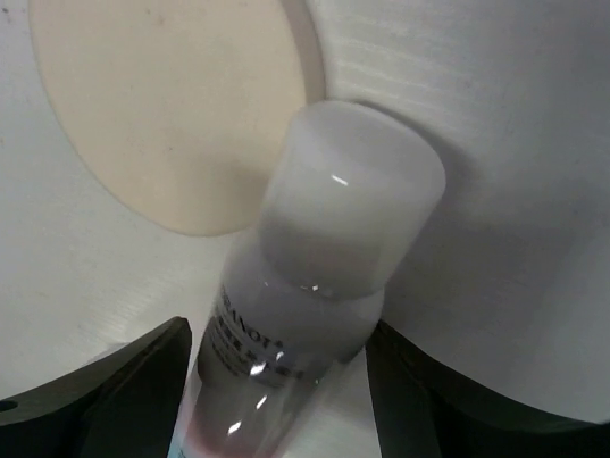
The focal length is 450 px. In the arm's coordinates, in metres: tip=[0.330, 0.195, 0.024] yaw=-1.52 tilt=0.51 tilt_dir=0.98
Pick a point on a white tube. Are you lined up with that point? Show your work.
White tube: pixel (319, 263)
Spot straight below the gripper: (277, 329)
Offset right in the image ≈ 0.022 m
Offset up in the image ≈ 0.044 m
Image right, in the arm's axes = (cos(yaw), sin(yaw)) = (cos(-1.52), sin(-1.52)) = (0.051, -0.999)
Image up, in the arm's axes = (-sin(yaw), cos(yaw)) = (0.999, 0.051)
Move = offset right · image right + offset up · image up = 0.022 · (0.051, -0.999) + 0.044 · (0.999, 0.051) = (0.045, -0.020) m
New position = tip + move = (0.330, 0.195) + (0.045, -0.020) = (0.375, 0.175) m
Distance to move = √(0.045² + (-0.020)²) = 0.049 m
Lined up (within 0.02 m)? 0.049 ≥ 0.02, so no
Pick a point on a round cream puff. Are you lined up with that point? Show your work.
Round cream puff: pixel (166, 102)
Spot straight below the gripper: (277, 329)
Offset right in the image ≈ -0.032 m
Offset up in the image ≈ 0.070 m
Image right, in the arm's axes = (cos(yaw), sin(yaw)) = (cos(-1.52), sin(-1.52)) = (0.051, -0.999)
Image up, in the arm's axes = (-sin(yaw), cos(yaw)) = (0.999, 0.051)
Move = offset right · image right + offset up · image up = -0.032 · (0.051, -0.999) + 0.070 · (0.999, 0.051) = (0.068, 0.036) m
New position = tip + move = (0.330, 0.195) + (0.068, 0.036) = (0.398, 0.231) m
Distance to move = √(0.068² + 0.036²) = 0.077 m
Lined up (within 0.02 m)? 0.077 ≥ 0.02, so no
